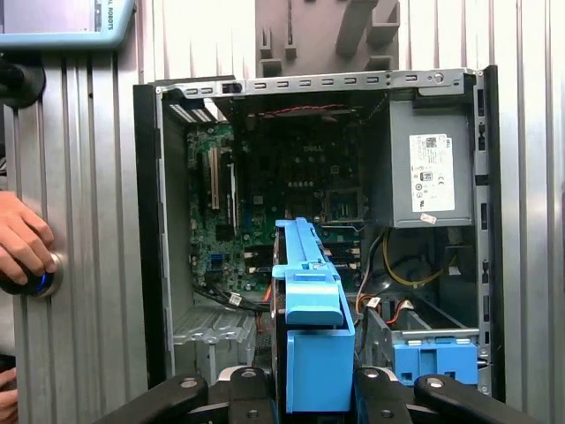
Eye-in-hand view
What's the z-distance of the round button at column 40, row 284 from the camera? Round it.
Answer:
The depth is 20 in.
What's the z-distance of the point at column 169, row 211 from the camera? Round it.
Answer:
The depth is 17 in.
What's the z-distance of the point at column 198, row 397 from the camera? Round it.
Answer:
The depth is 4 in.
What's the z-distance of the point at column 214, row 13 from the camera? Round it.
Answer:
The depth is 20 in.
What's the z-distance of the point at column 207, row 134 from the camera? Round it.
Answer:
The depth is 20 in.
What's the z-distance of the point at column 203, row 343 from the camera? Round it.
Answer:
The depth is 15 in.
